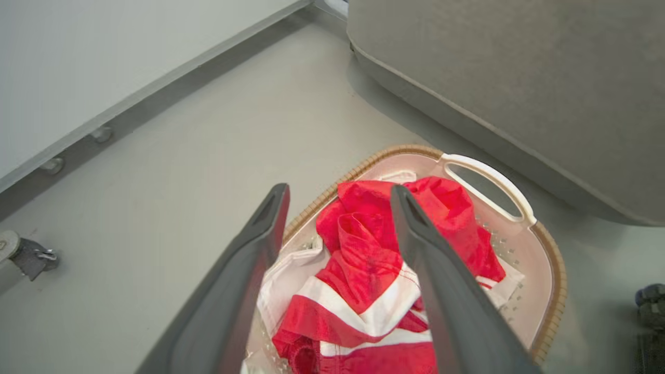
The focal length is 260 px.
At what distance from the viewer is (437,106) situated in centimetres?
40.2

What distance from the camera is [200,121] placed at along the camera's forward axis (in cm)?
48.9

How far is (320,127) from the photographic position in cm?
48.8

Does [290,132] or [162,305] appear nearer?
[162,305]

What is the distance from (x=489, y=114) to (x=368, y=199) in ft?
0.739

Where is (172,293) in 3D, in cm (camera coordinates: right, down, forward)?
(-22.8, 16.2, 35.3)

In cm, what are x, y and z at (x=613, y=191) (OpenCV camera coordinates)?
(32.3, 1.4, 27.8)

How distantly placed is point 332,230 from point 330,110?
309 mm

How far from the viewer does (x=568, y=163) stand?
0.303 m

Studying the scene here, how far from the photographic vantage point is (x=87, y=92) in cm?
40.0

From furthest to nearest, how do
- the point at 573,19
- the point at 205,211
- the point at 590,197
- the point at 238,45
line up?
the point at 238,45, the point at 205,211, the point at 590,197, the point at 573,19

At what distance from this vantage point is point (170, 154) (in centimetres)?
45.9

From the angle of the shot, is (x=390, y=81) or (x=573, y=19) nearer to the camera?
(x=573, y=19)

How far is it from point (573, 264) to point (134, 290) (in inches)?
24.85

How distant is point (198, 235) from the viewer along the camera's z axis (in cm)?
39.2

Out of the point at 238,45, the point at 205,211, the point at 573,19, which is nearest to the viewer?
the point at 573,19

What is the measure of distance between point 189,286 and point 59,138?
0.346 m

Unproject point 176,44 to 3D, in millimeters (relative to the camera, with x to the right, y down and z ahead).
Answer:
(-286, -248, 455)

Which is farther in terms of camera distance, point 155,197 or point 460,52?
point 155,197

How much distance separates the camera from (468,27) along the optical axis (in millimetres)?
290

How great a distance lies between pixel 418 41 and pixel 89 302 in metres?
0.594

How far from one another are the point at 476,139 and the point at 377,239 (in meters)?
0.266

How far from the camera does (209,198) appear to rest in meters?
0.419
